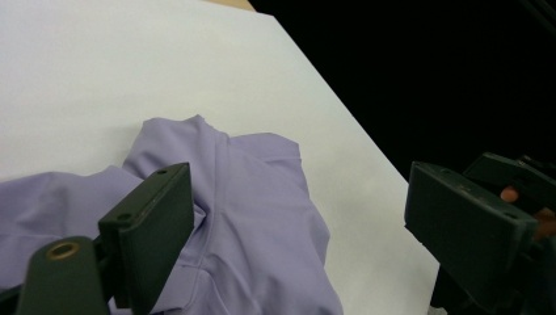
In camera coordinates, the cloth located at <249, 222> has a depth of 0.160 meters.
The photo places the point at <273, 147> at a depth of 0.229 meters.
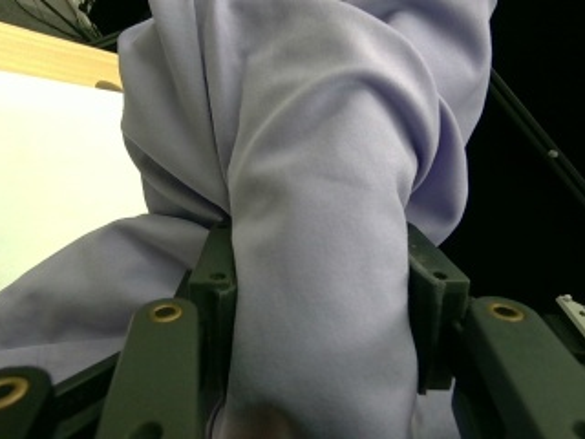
In camera coordinates, the fabric located at <320, 138> has a depth of 0.078 meters.
The photo places the point at <289, 26> at a depth of 0.087 meters.
